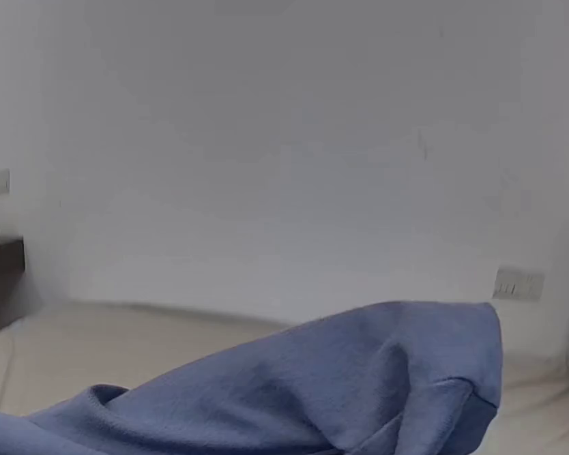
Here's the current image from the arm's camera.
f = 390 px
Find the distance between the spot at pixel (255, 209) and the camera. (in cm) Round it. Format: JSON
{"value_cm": 130}

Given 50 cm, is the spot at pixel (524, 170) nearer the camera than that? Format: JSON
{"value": false}

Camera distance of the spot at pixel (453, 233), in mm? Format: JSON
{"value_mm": 1168}

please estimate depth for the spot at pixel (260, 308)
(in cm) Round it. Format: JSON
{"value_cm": 133}

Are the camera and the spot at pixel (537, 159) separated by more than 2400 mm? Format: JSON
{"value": false}

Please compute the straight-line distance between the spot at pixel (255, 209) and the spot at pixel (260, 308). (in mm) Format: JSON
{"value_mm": 342}

